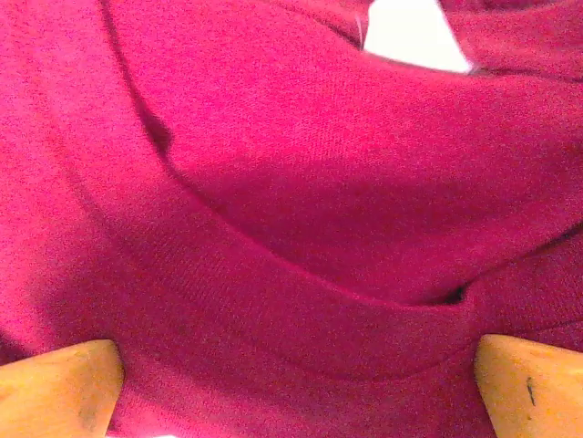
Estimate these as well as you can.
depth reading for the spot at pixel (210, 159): 8.6 cm
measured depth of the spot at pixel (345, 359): 9.3 cm
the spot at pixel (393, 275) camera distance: 9.3 cm
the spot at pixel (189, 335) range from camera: 9.1 cm
